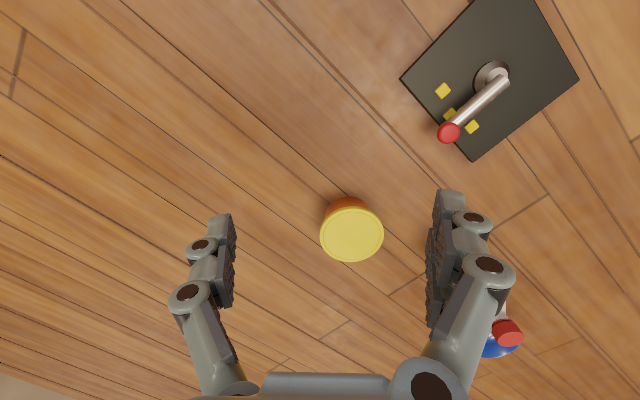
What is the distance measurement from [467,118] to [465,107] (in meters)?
0.014

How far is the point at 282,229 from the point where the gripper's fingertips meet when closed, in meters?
0.335

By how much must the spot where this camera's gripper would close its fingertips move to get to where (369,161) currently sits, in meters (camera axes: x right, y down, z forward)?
(0.077, -0.079, 0.250)

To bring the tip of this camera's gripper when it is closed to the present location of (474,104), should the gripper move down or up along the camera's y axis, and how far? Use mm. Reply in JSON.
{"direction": "up", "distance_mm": 136}

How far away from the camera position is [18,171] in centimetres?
43.1

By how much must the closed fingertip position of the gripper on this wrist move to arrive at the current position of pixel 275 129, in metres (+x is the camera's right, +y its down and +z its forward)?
(-0.077, -0.127, 0.232)

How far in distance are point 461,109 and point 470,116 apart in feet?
0.048

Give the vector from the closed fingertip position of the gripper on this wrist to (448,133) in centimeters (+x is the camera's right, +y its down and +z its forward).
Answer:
(16.3, -10.2, 16.6)

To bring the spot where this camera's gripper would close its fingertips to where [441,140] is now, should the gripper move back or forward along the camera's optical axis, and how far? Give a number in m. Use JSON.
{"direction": "forward", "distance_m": 0.172}

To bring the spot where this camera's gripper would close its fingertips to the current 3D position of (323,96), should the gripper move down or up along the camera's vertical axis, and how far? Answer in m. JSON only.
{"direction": "up", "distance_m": 0.168}

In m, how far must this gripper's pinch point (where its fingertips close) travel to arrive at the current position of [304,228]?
0.324

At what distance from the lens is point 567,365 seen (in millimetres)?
639

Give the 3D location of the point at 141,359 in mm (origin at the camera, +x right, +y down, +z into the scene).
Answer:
(-539, 482, 715)

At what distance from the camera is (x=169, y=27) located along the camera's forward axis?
0.319 m

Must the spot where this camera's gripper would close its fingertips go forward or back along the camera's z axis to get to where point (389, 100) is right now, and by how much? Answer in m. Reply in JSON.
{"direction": "forward", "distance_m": 0.205}

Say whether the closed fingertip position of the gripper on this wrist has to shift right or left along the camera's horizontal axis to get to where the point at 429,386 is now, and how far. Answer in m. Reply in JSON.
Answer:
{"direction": "right", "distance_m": 0.017}

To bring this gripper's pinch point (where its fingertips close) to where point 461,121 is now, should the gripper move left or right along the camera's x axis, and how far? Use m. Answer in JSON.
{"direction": "right", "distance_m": 0.180}

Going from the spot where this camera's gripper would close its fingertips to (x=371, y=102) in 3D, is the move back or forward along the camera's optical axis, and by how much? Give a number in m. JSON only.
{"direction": "forward", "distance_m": 0.207}

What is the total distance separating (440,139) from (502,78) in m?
0.095

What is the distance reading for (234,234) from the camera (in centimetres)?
14.4
